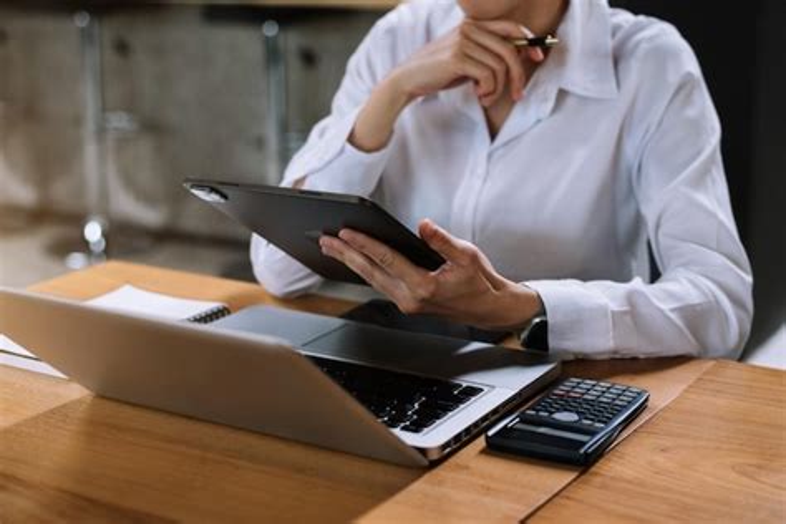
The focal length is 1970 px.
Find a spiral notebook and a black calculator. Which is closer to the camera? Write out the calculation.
Spiral notebook: pixel (161, 305), depth ≈ 204.7 cm
Black calculator: pixel (569, 422), depth ≈ 168.2 cm
Depths: 168.2 < 204.7
Answer: black calculator
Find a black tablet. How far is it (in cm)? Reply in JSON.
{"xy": [310, 223], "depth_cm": 185.5}
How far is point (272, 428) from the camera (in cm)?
169.0
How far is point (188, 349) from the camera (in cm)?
159.1
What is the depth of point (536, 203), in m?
2.192
